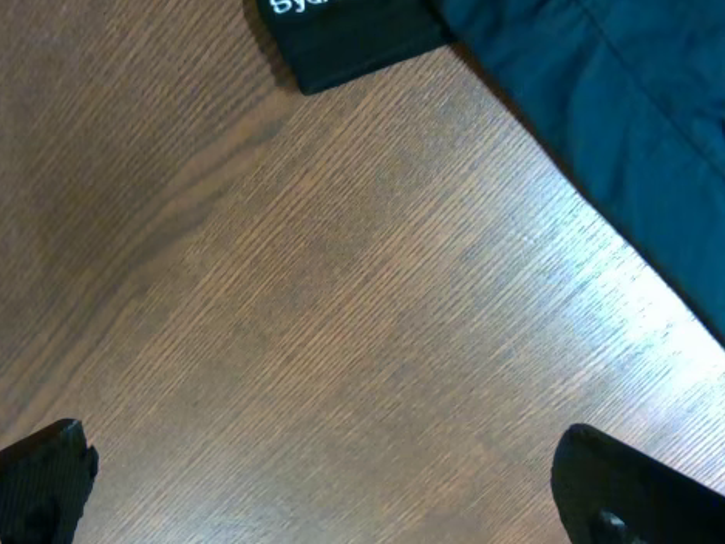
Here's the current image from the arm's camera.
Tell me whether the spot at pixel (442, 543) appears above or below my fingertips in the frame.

Below.

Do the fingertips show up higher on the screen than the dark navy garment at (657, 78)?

No.

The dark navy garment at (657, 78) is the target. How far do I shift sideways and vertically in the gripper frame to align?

Right: 143 millimetres; up: 55 millimetres.

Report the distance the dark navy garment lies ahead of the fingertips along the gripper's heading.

156 millimetres.

